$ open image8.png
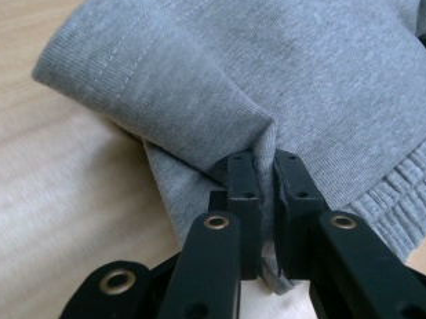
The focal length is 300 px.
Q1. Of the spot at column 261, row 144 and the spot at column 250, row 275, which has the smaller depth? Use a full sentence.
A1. Of the spot at column 261, row 144 and the spot at column 250, row 275, the camera is closer to the spot at column 250, row 275.

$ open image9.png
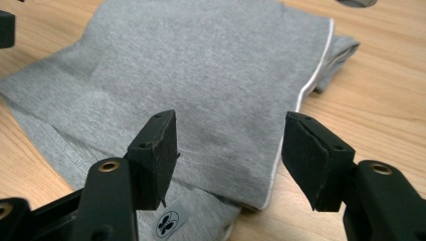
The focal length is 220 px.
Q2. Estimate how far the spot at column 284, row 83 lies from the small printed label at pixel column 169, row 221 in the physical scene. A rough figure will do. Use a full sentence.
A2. In the real scene, the small printed label at pixel column 169, row 221 and the spot at column 284, row 83 are separated by 4 inches, point to point.

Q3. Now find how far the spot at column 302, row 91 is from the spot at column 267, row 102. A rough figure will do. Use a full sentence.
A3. The Euclidean distance from the spot at column 267, row 102 to the spot at column 302, row 91 measures 1 inch.

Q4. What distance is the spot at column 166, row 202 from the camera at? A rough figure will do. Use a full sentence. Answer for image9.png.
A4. Along the camera's viewing axis, the spot at column 166, row 202 is 5 inches out.

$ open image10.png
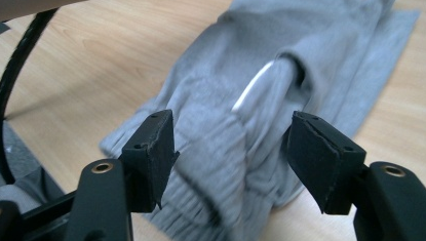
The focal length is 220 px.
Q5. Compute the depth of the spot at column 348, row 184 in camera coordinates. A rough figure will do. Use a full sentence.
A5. The spot at column 348, row 184 has a depth from the camera of 3 inches.

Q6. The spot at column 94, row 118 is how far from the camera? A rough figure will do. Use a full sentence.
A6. The distance between the lens and the spot at column 94, row 118 is 9 inches.

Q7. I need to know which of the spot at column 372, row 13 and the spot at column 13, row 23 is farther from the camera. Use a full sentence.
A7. Between the spot at column 372, row 13 and the spot at column 13, row 23, the greater distance from the camera belongs to the spot at column 13, row 23.

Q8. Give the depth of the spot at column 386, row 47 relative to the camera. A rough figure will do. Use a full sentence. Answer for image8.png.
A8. The spot at column 386, row 47 appears at a camera distance of 5 inches.

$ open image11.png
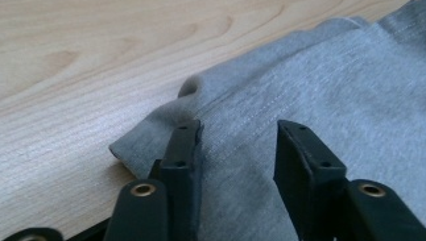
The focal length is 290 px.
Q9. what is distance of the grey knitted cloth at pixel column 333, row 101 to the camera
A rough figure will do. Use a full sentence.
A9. The grey knitted cloth at pixel column 333, row 101 sits 6 inches from the camera.

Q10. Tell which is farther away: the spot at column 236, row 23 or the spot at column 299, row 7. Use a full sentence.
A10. Of the spot at column 236, row 23 and the spot at column 299, row 7, the more distant from the viewpoint is the spot at column 299, row 7.

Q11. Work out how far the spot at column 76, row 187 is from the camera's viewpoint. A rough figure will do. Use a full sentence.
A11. The depth at the spot at column 76, row 187 is 5 inches.

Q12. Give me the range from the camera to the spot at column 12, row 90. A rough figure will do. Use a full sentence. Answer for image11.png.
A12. The distance between the camera and the spot at column 12, row 90 comes out to 5 inches.

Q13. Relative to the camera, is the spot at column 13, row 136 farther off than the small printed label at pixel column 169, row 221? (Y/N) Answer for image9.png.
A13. Y

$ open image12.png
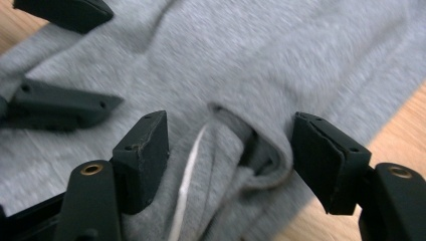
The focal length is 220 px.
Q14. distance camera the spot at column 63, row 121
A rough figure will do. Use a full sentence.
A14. In this image, the depth of the spot at column 63, row 121 is roughly 3 inches.

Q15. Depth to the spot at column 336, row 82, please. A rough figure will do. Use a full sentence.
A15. The camera is separated from the spot at column 336, row 82 by 4 inches.

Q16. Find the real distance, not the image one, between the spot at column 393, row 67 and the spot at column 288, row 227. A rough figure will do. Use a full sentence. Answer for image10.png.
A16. The spot at column 393, row 67 and the spot at column 288, row 227 sit about 8 inches from each other.

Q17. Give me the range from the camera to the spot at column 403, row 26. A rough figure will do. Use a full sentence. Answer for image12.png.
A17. Seen from the camera, the spot at column 403, row 26 lies at a depth of 5 inches.

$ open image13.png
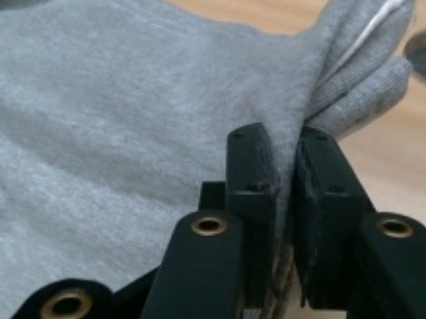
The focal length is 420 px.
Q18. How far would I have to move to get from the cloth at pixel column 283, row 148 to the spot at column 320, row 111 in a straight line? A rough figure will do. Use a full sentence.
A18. Going straight from the cloth at pixel column 283, row 148 to the spot at column 320, row 111 covers 1 inch.

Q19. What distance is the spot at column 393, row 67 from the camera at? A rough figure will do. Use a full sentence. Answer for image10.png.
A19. The spot at column 393, row 67 lies at roughly 9 inches from the camera.

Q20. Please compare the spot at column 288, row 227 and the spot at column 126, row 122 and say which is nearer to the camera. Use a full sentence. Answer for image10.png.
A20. Of the spot at column 288, row 227 and the spot at column 126, row 122, the one in front from the camera's view is the spot at column 288, row 227.

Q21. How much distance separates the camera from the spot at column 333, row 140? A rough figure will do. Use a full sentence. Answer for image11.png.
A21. The depth at the spot at column 333, row 140 is 5 inches.

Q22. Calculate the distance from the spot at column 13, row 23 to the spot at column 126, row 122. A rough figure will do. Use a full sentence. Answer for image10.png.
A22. The real-world distance between the spot at column 13, row 23 and the spot at column 126, row 122 is approximately 14 inches.

